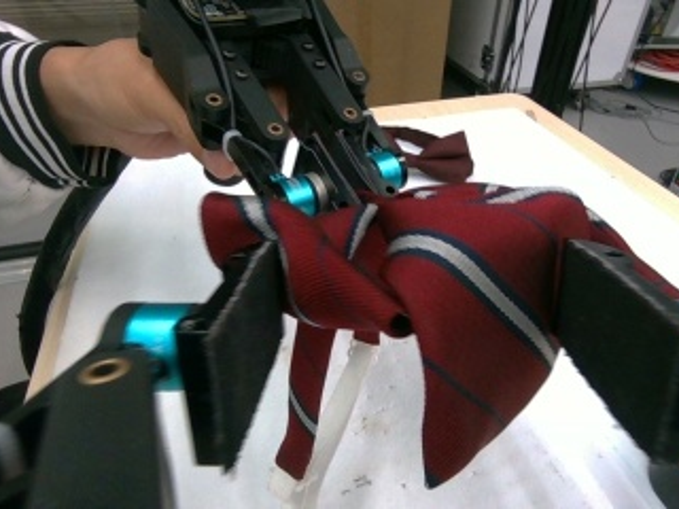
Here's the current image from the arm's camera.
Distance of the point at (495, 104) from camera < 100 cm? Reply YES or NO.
YES
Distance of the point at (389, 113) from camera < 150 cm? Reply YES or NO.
YES
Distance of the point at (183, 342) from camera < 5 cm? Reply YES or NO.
NO
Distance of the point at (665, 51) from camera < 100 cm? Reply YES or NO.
NO
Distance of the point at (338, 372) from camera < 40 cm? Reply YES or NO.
YES
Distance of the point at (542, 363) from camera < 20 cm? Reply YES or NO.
YES
